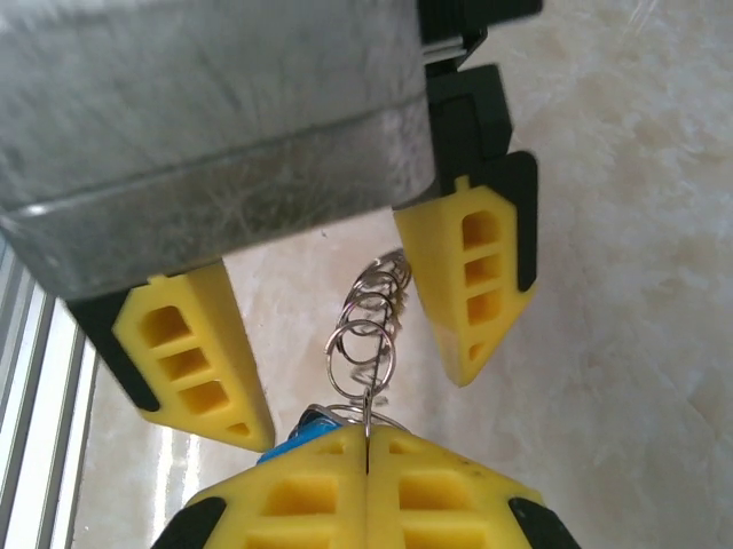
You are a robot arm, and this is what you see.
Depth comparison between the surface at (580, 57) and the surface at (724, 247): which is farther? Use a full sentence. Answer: Between the surface at (580, 57) and the surface at (724, 247), the more distant from the lens is the surface at (580, 57).
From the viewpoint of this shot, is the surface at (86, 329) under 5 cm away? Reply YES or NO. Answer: NO
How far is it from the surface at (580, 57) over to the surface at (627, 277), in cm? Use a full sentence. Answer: The estimated distance from the surface at (627, 277) to the surface at (580, 57) is 26.0 cm.
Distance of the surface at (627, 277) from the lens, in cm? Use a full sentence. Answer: Along the camera's viewing axis, the surface at (627, 277) is 37.4 cm out.
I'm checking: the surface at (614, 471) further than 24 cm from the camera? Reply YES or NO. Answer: YES
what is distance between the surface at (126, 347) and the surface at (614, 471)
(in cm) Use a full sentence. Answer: The segment joining the surface at (126, 347) and the surface at (614, 471) has a length of 33.2 cm.
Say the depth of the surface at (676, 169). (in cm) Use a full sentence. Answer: From the viewpoint of this photo, the surface at (676, 169) is 42.1 cm away.
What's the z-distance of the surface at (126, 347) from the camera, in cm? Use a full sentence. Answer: The camera's distance to the surface at (126, 347) comes out to 10.4 cm.
